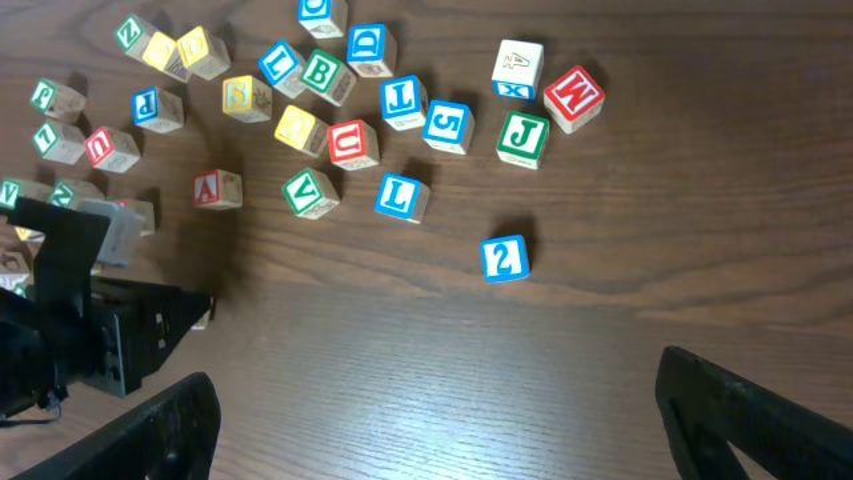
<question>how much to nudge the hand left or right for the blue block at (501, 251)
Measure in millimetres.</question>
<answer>right: 54 millimetres</answer>
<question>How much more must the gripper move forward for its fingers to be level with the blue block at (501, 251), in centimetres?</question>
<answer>19.8 centimetres</answer>
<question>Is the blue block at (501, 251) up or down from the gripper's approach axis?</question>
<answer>down</answer>
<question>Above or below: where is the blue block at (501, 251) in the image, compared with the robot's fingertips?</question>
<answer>above</answer>
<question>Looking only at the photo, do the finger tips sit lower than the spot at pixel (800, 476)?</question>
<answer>no</answer>
